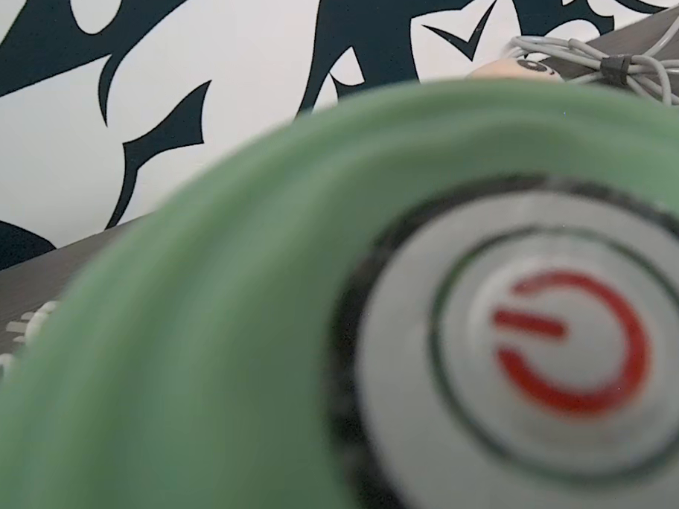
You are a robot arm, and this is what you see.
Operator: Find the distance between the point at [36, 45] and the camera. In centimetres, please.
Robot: around 45.9 cm
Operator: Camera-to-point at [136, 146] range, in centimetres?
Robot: around 52.0 cm
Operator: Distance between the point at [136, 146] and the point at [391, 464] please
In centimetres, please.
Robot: around 47.8 cm
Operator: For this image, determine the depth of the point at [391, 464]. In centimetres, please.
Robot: around 9.8 cm
